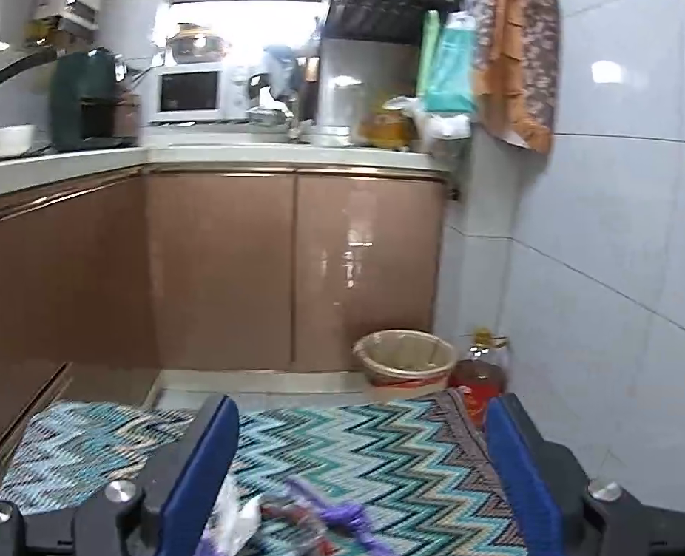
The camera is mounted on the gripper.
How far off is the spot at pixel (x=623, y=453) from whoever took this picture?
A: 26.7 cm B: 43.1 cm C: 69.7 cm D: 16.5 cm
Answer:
C: 69.7 cm
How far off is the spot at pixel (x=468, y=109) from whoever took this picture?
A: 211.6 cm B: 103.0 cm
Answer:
B: 103.0 cm
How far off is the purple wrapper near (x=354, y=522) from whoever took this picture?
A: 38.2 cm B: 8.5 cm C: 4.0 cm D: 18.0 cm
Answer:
A: 38.2 cm
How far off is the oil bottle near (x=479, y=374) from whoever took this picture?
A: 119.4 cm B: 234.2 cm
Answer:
A: 119.4 cm
